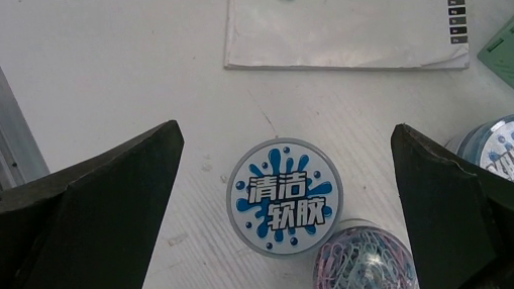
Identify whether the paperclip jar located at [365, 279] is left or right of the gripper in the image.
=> right
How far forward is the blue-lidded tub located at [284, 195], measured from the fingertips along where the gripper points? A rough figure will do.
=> 1 cm
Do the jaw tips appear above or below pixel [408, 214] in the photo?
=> above
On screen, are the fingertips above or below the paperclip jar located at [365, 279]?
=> above
